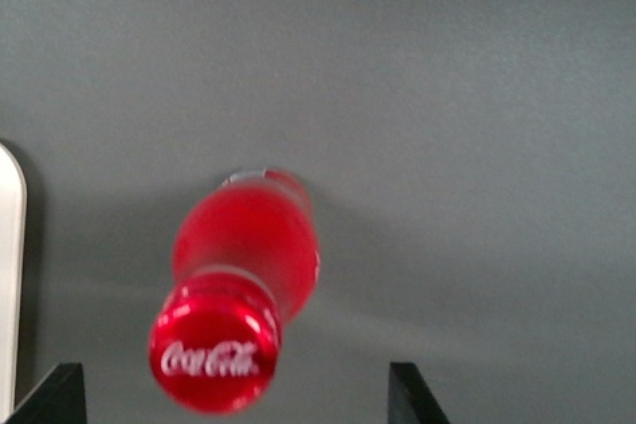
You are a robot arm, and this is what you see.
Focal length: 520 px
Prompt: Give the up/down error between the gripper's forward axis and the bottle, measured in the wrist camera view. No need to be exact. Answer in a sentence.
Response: In end-effector coordinates, the vertical delta from the gripper's pointing axis to the bottle is 4 cm up.

